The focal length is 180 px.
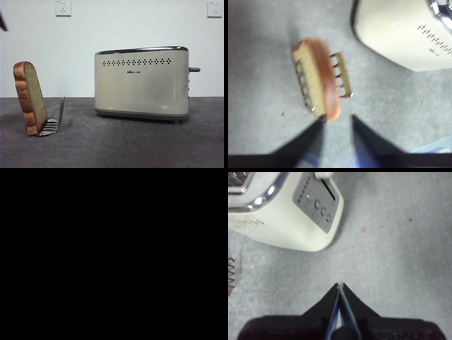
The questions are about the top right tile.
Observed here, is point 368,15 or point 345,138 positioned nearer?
point 368,15

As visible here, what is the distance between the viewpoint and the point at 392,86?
1.468 ft

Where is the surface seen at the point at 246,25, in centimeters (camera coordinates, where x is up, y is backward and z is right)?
(9.2, -27.6, -14.6)

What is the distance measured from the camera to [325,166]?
1.113 ft

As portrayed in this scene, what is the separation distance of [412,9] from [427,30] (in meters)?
0.04

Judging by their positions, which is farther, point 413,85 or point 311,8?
point 413,85

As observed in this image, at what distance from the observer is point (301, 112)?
317 mm

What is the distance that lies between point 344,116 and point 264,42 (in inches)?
8.07

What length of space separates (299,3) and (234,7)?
0.11 metres

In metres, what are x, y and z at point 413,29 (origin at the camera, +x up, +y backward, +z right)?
(0.086, -0.279, 0.115)

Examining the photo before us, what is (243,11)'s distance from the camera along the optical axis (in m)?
0.28

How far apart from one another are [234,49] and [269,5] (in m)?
0.10

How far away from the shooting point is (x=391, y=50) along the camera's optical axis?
36.6 cm

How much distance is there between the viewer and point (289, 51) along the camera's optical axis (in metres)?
0.31

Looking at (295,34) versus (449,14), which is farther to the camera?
(295,34)

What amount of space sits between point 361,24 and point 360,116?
0.631ft

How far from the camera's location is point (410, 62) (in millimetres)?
406

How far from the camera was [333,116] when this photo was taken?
8.78 inches

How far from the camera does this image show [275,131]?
0.29m

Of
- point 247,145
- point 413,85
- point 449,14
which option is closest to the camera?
point 449,14

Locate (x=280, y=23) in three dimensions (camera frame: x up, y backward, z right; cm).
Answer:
(10.5, -30.5, -10.3)

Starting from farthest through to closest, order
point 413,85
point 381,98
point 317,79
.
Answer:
1. point 413,85
2. point 381,98
3. point 317,79

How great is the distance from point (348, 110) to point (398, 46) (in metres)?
0.16
